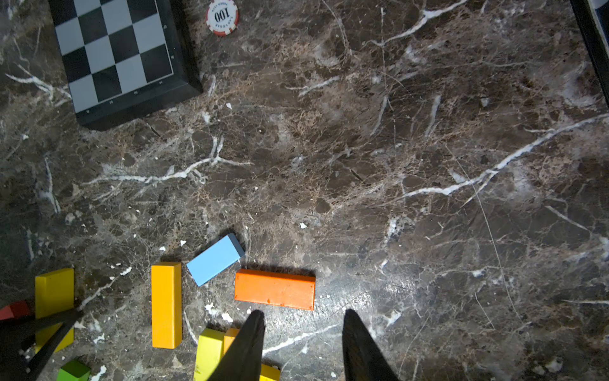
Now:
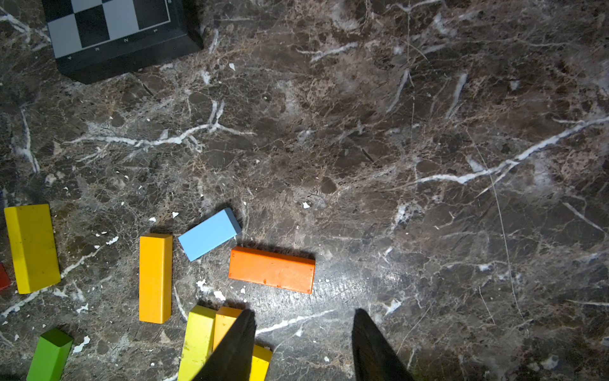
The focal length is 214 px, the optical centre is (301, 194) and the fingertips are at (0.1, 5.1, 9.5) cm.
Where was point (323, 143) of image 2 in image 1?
[315, 168]
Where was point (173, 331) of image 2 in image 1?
[184, 356]
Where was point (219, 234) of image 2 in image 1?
[223, 258]
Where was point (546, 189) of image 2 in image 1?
[527, 194]
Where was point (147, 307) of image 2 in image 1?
[160, 334]
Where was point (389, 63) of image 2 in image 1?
[369, 92]
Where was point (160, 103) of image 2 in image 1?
[166, 143]
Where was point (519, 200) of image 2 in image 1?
[503, 206]
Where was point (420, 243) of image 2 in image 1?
[413, 253]
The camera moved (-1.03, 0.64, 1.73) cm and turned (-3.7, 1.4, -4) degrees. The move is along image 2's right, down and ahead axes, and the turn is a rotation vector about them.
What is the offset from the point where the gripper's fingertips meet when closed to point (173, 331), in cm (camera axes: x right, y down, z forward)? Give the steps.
Match in image 1: (184, 356)
Lens distortion: small
With the camera's turn undone = (184, 356) rotated by (3.7, -1.4, 4) degrees = (172, 329)
Disparity in y = 329 − 331 = -2 px, too small to triangulate
Depth ≈ 24.8 cm
Right of the camera ≈ -14.9 cm
Down from the camera ≈ 14.9 cm
Offset = (right, down, depth) − fingertips = (-14.9, 14.9, 24.8) − (0.1, 5.1, 9.5) = (-15.0, 9.8, 15.3) cm
Between the fingers? no
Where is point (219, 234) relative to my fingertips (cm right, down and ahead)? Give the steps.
Match in image 1: (223, 258)
Lens distortion: small
With the camera's turn undone = (223, 258) rotated by (3.7, -1.4, 4) degrees = (215, 238)
Disparity in x = 215 − 219 = -4 px, too small to triangulate
Depth ≈ 22.0 cm
Right of the camera ≈ -8.4 cm
Down from the camera ≈ 3.8 cm
Offset = (right, down, depth) − fingertips = (-8.4, 3.8, 22.0) − (0.1, 5.1, 9.5) = (-8.5, -1.3, 12.5) cm
Between the fingers? no
